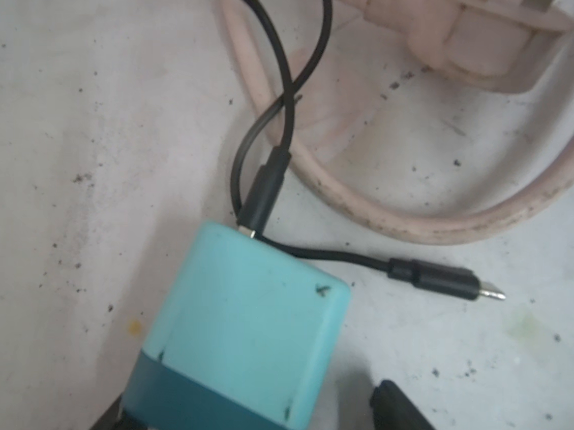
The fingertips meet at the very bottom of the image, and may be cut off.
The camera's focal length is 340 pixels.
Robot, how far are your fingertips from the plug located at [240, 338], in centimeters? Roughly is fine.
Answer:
3
